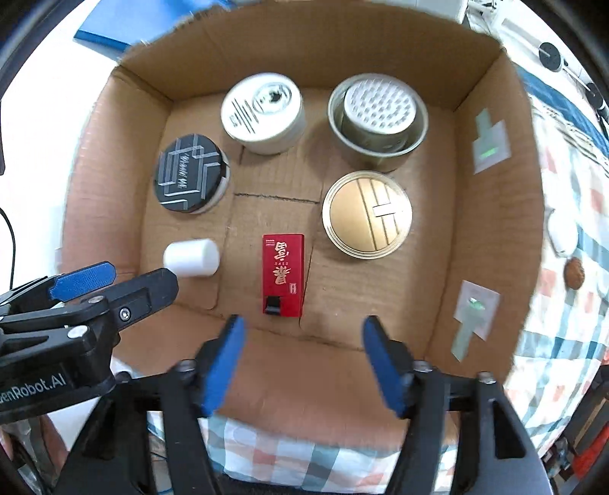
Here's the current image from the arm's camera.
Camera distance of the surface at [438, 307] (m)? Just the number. 0.181
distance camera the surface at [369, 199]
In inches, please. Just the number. 6.2
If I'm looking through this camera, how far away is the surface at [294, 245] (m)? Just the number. 0.193
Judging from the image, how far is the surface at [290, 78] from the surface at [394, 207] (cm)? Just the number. 15.7
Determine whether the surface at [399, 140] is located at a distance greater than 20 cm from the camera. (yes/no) No.
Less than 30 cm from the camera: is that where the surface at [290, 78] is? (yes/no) Yes.
